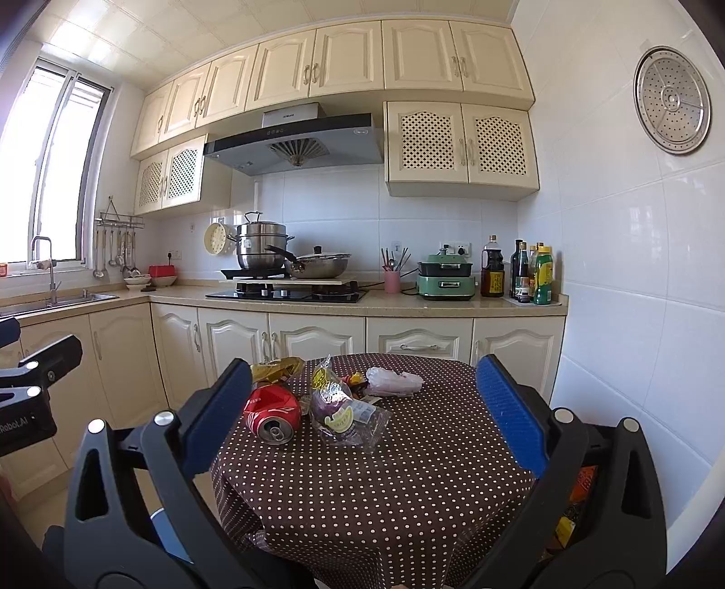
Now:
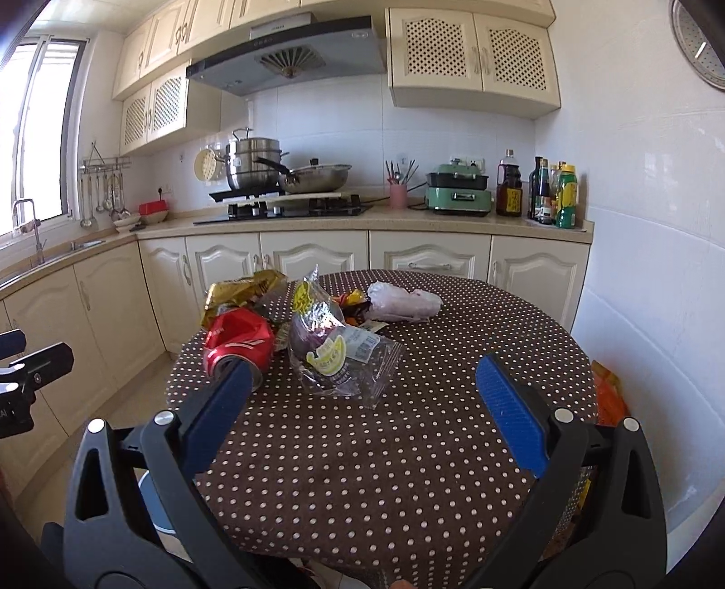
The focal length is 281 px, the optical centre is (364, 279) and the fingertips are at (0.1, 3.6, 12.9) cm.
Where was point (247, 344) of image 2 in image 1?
[283, 410]
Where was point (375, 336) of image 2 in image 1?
[372, 406]
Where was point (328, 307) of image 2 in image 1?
[341, 387]
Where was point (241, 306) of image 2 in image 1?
[273, 383]
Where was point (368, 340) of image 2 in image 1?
[367, 409]
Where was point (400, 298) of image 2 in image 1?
[391, 380]
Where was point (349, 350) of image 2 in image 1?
[355, 415]
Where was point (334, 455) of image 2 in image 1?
[346, 480]
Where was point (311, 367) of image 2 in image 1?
[328, 427]
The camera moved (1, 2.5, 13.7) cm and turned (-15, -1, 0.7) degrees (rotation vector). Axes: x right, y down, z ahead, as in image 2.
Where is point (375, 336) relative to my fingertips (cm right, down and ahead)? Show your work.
In image 1: (372, 406)
Lens distortion: too large to triangulate
Estimated depth ≈ 24.3 cm
Right of the camera = (x - centre x) · depth / focal length = (375 - 364) · 24.3 / 281 = 1.0 cm
Down from the camera = (y - centre y) · depth / focal length = (336 - 279) · 24.3 / 281 = 4.9 cm
Offset = (right, down, depth) - fingertips = (1.0, 4.9, 24.3) - (0.1, 3.6, 12.9) = (0.9, 1.3, 11.4) cm
Between the fingers? no
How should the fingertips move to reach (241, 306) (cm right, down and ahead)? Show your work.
In image 1: (273, 383)
Lens distortion: small
Without the rotation = (273, 383) rotated by (15, 1, -0.7) degrees = (284, 306)
Shift in x = 284 - 241 = 43 px
Pixels from centre = 284 - 364 = -80 px
Depth = (focal length · move right - pixels from centre · move ahead) / shift = (281 · 1 - (-80) · 13.7) / 43 = (281 - (-1096)) / 43 = 1377 / 43 = 32.0 cm
Right of the camera ≈ -15.2 cm
Down from the camera ≈ 3.3 cm
Offset = (right, down, depth) - fingertips = (-15.2, 3.3, 32.0) - (0.1, 3.6, 12.9) = (-15.3, -0.3, 19.1) cm
Between the fingers? no
